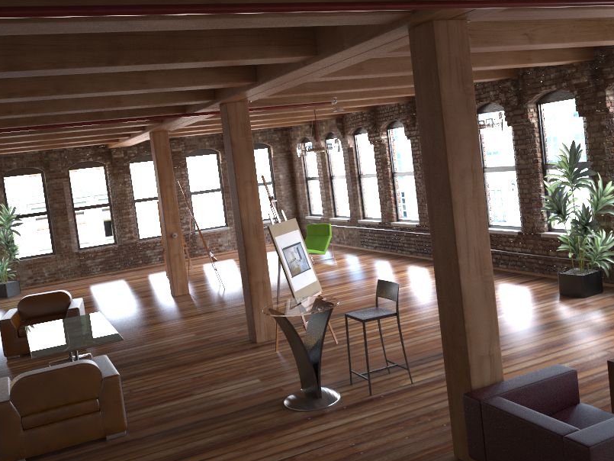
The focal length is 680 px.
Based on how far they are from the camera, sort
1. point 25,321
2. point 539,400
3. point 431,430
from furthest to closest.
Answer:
point 25,321, point 431,430, point 539,400

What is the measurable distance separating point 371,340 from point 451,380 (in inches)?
133

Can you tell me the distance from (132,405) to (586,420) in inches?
174

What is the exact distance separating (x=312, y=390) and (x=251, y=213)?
2.91 metres

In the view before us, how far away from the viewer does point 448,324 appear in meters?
4.77

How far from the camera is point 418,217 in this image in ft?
45.3

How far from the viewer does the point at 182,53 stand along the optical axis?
5182mm

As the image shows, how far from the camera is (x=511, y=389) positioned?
4520 millimetres

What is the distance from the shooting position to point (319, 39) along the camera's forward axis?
559 cm

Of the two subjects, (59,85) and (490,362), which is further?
(59,85)

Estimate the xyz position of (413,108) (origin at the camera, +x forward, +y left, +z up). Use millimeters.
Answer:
(12988, -2054, 2357)

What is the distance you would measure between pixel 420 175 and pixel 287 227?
227 inches

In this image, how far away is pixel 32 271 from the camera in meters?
16.2

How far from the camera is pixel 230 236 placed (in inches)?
716

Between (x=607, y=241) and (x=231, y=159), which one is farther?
(x=607, y=241)

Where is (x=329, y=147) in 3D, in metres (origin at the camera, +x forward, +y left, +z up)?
(11.92, -0.41, 1.47)

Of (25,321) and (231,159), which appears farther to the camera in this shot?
(25,321)

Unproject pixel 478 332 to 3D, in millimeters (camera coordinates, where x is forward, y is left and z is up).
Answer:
(4658, -1178, -697)

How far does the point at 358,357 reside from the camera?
761 centimetres

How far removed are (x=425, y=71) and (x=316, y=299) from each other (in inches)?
108

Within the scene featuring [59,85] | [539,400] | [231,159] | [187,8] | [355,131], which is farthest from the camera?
[355,131]

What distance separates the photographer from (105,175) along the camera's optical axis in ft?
55.5

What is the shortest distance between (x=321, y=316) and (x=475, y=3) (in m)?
3.45
